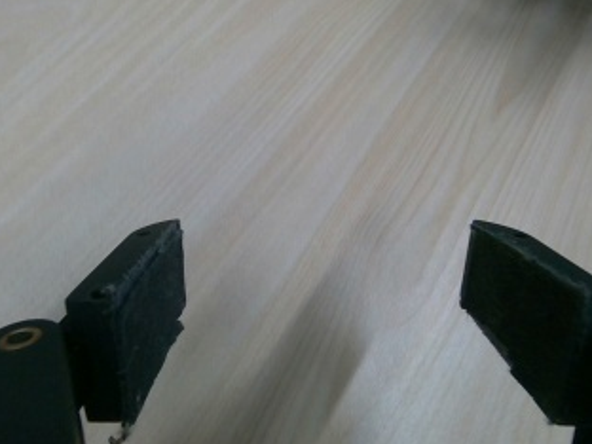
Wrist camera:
Let me know the depth of the surface at <272, 247>.
(A) 25.8cm (B) 13.7cm (C) 48.3cm (D) 7.3cm

(B)

Distance of the surface at <90, 59> from the lens?
(A) 24.7cm (B) 15.2cm

(B)

Please report the distance between the lens and the surface at <456, 388>.
(A) 6.6cm (B) 13.2cm

(B)

Nearer to camera: the surface at <202, 111>, or the surface at <154, 397>?
(A) the surface at <202, 111> (B) the surface at <154, 397>

(B)

I need to know which is nearer the camera, the surface at <517, 46> or the surface at <522, 285>.
(A) the surface at <522, 285> (B) the surface at <517, 46>

(A)

From the surface at <90, 59>, how far is the surface at <522, 285>?
(A) 15.9cm (B) 8.0cm

(A)

